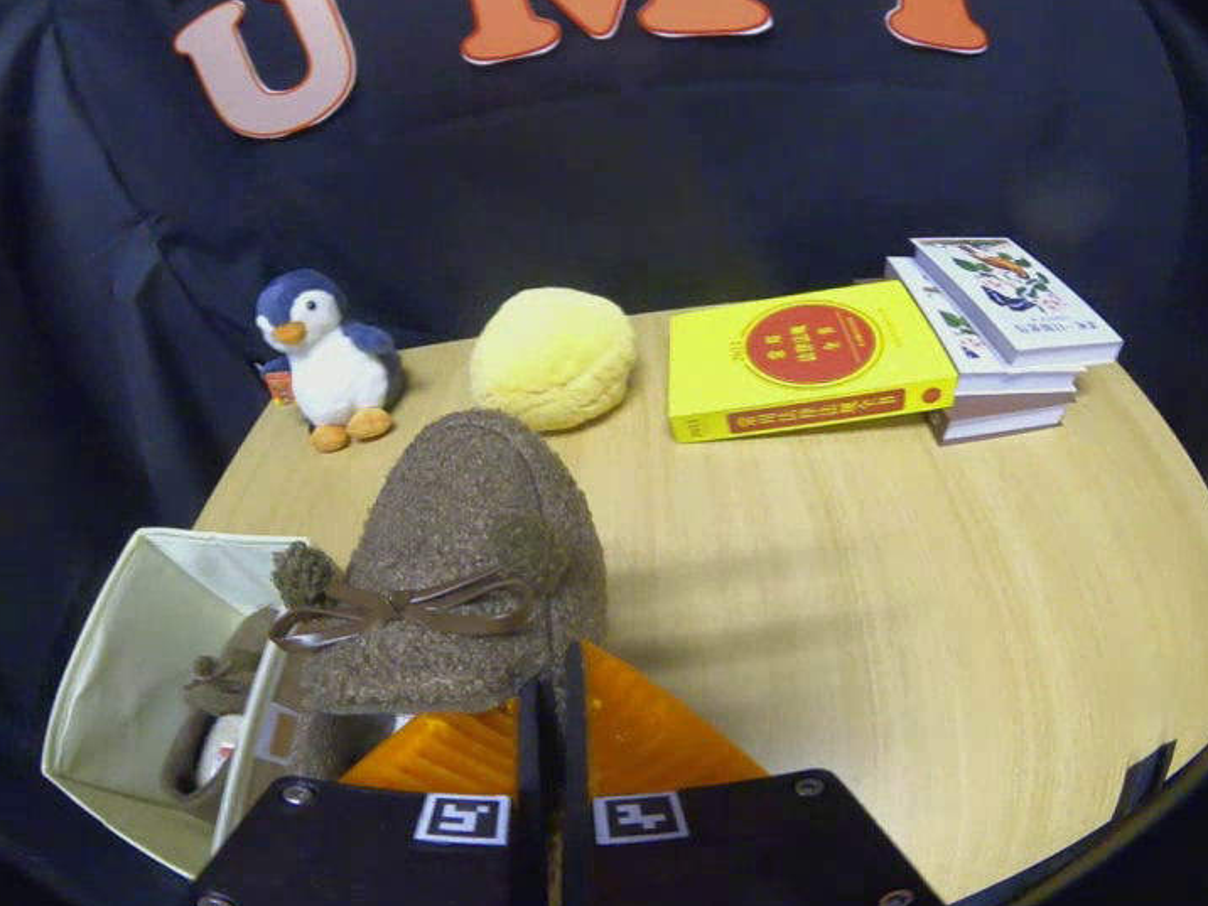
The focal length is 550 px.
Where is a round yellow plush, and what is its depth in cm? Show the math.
Pixel: (552, 356)
Endpoints: (483, 329), (630, 388)
Apparent size = √((630 − 483)² + (388 − 329)²) = 158 px
Actual size ≈ 15.5 cm
Distance from the camera = focal length × actual size / apparent size = 550 × 15.5 / 158 = 54.0 cm
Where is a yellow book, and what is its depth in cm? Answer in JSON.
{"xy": [808, 366], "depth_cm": 45.4}
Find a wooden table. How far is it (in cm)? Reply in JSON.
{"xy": [893, 604], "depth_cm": 32.4}
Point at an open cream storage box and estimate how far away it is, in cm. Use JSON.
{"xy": [137, 640], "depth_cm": 30.2}
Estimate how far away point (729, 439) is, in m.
0.480
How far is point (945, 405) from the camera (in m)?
0.390
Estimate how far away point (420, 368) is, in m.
0.695
